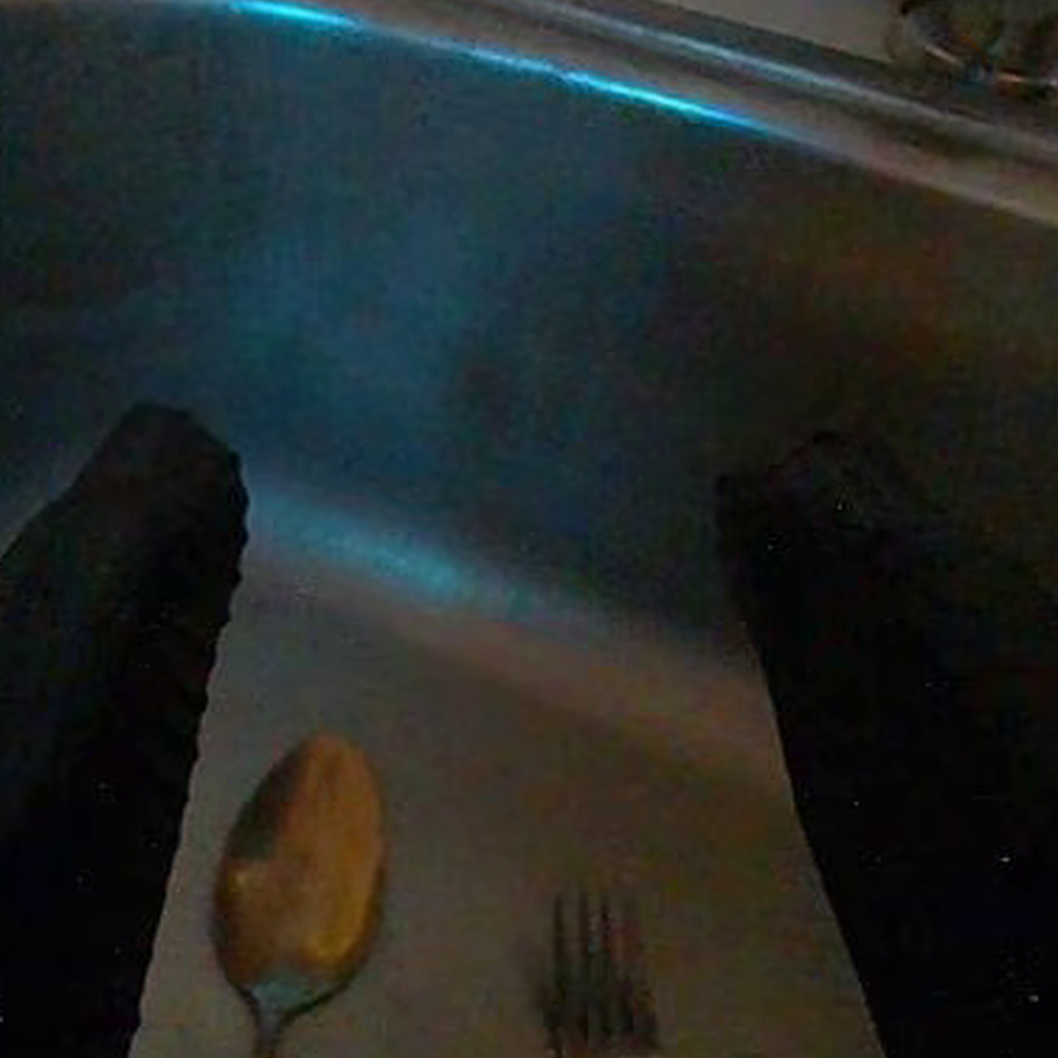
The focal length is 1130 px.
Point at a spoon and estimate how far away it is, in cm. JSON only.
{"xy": [299, 890], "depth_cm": 27.4}
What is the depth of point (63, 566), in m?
0.075
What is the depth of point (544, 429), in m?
0.304
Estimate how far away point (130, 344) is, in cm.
30.9
